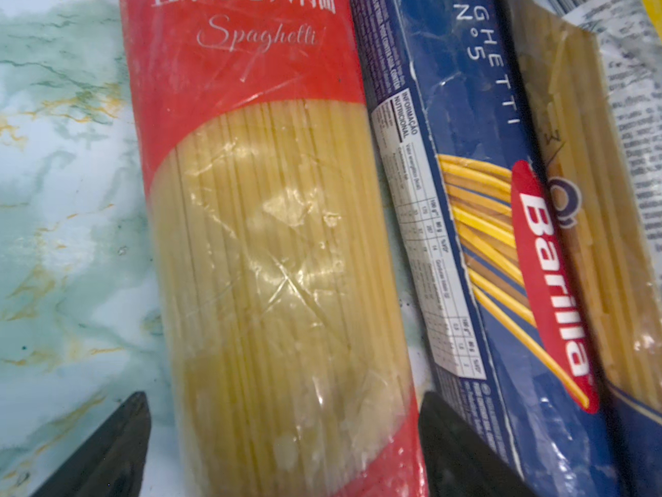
In gripper coordinates, the vertical delta from the gripper's pointing axis to the Barilla pack at column 508, row 333 is 0.2 centimeters up.
Looking through the camera, the Barilla pack at column 508, row 333 is about 11.5 centimeters away.
